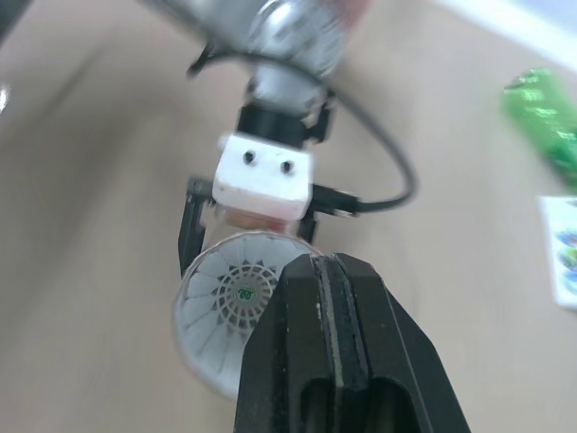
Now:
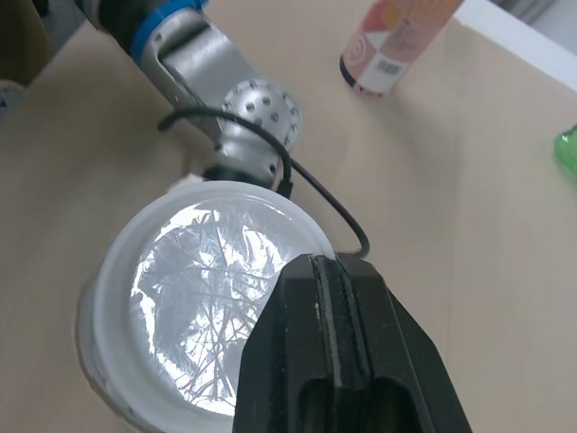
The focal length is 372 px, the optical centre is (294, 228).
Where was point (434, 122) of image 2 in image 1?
[382, 90]
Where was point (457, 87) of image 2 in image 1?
[403, 53]
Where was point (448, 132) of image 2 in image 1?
[396, 98]
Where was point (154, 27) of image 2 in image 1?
moved
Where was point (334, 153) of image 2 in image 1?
hidden
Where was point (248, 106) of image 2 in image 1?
moved
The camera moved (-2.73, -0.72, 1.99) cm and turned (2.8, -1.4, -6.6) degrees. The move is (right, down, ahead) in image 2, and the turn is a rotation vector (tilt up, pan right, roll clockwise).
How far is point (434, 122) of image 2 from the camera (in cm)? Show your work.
Same point in image 1: (382, 90)
Lens distortion: small
Without the rotation = (382, 90) rotated by (-2.8, 1.4, 6.6) degrees = (404, 121)
Parallax in x = 404 - 434 = -30 px
Pixels from centre = 404 - 294 = 110 px
Depth = (focal length × move right - pixels from centre × move ahead) / parallax = (372 × (-2.73) - 110 × 1.99) / (-30) = (-1015.56 - 218.9) / (-30) = -1234.46 / (-30) = 41.1 cm
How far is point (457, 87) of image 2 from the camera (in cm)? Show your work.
Same point in image 1: (403, 53)
Lens distortion: small
Without the rotation = (403, 53) rotated by (-2.8, 1.4, 6.6) degrees = (429, 87)
Parallax in x = 429 - 457 = -28 px
Pixels from centre = 429 - 294 = 135 px
Depth = (focal length × move right - pixels from centre × move ahead) / parallax = (372 × (-2.73) - 135 × 1.99) / (-28) = (-1015.56 - 268.65) / (-28) = -1284.21 / (-28) = 45.9 cm
